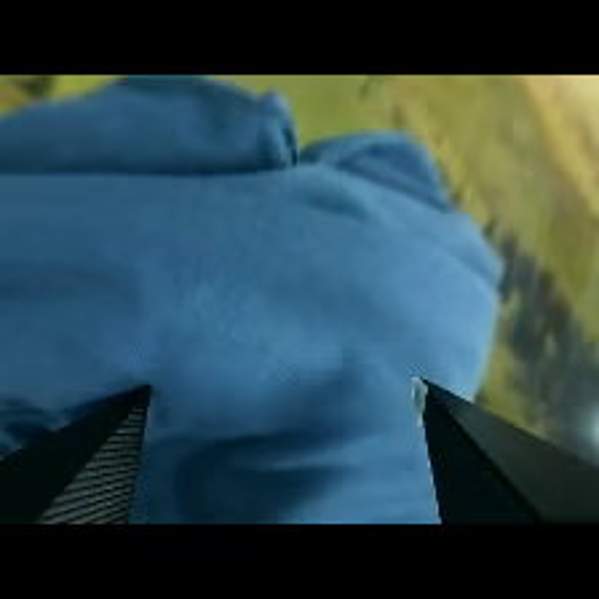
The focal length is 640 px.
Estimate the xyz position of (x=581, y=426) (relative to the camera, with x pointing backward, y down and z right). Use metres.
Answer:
(-0.351, 0.064, 0.165)

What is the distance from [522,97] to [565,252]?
0.283 ft

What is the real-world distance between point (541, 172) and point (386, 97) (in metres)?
0.099

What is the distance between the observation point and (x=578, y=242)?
0.353 meters

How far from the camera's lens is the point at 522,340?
1.108 feet

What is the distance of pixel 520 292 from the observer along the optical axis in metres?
0.337

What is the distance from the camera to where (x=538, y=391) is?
1.120 ft

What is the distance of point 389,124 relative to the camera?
1.007 feet

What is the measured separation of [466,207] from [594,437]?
0.149 m

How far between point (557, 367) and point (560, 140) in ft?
0.405

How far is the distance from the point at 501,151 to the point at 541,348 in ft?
0.350

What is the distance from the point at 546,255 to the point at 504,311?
0.042 metres

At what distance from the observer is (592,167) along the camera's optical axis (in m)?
0.357

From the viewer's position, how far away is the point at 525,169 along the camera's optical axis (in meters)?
0.339

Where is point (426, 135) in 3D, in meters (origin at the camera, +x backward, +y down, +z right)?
(-0.316, -0.086, 0.072)

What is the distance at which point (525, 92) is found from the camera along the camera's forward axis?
340mm

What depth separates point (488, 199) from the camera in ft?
1.080

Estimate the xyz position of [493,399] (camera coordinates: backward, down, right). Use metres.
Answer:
(-0.329, 0.046, 0.110)
